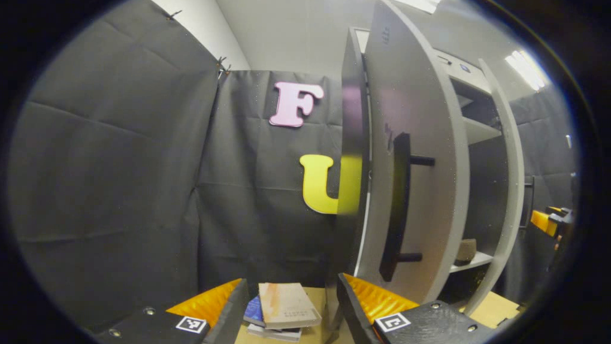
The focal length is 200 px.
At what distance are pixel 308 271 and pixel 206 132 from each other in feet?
3.70

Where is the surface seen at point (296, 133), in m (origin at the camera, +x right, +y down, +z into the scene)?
(-0.054, -0.271, 1.159)

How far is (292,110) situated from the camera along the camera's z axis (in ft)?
3.91

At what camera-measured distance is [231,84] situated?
1.18 m

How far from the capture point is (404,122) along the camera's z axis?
26.4 centimetres

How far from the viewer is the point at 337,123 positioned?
1213 millimetres

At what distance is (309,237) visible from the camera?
1014mm

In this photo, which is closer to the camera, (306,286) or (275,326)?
(275,326)

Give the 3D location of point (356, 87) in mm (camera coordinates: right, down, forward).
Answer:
(152, -278, 496)

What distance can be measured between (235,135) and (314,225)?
0.76 m

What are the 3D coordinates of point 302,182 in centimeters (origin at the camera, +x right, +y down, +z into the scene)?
(-1.8, 6.7, 108.7)

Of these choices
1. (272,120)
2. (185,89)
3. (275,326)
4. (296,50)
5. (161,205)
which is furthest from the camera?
(296,50)

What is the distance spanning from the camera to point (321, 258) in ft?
3.27

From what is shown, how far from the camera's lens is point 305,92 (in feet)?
4.06

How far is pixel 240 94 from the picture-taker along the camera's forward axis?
1.17 metres

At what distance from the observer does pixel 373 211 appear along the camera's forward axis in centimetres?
38.1

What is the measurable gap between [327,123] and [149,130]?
1.01m

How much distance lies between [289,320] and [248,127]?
3.750 feet

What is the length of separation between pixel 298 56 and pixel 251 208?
304.2 centimetres

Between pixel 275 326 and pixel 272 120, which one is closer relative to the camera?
pixel 275 326

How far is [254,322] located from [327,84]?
1.63m

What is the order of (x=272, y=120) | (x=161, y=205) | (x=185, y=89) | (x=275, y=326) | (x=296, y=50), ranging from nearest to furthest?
(x=275, y=326) → (x=161, y=205) → (x=185, y=89) → (x=272, y=120) → (x=296, y=50)
